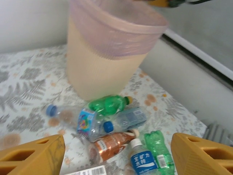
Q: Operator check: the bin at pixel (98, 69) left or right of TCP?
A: left
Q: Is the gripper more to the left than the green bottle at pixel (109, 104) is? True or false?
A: false
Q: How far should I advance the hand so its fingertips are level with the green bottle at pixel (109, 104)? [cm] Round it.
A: roughly 32 cm
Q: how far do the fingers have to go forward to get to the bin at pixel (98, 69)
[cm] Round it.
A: roughly 30 cm
